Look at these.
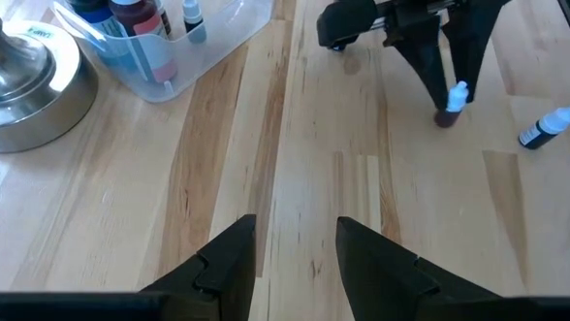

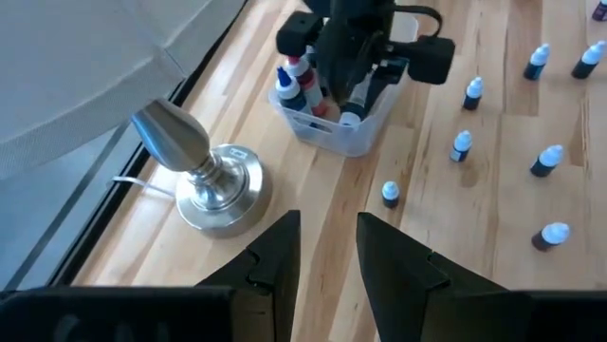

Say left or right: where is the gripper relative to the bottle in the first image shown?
Left
